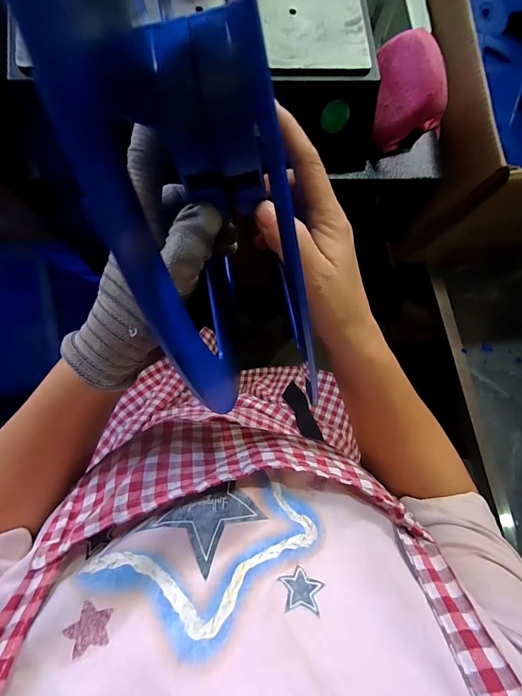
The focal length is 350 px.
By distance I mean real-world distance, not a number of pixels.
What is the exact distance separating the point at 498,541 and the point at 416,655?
0.13 m

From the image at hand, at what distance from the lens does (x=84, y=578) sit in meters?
0.18

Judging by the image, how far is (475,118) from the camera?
444 mm

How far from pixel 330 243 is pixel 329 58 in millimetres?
297

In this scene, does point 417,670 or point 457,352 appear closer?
point 417,670

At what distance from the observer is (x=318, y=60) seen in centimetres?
37.2

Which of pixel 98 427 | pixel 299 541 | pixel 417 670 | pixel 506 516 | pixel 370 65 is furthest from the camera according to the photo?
pixel 506 516

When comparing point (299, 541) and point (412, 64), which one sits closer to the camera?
point (299, 541)

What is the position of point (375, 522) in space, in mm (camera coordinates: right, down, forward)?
(76, 115, 229)

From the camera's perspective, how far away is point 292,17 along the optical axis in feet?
1.23

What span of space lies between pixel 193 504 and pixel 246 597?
58 mm

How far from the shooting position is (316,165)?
0.20m

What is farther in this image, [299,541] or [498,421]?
[498,421]

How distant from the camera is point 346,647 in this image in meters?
0.17

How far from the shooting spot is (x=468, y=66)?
453 mm

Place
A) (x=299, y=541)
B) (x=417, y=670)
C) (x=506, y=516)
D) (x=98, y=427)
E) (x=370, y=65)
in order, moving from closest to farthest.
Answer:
(x=417, y=670)
(x=299, y=541)
(x=98, y=427)
(x=370, y=65)
(x=506, y=516)

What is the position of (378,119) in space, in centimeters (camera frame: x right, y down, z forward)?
(14.6, -28.6, 43.3)

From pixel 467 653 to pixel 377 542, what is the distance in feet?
0.21

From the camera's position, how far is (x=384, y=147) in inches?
18.02

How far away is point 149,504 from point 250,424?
20.4cm

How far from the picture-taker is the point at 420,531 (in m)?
0.22

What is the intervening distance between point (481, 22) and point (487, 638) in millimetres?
975

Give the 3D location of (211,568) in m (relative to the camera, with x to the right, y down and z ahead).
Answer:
(-0.028, 0.127, 0.200)
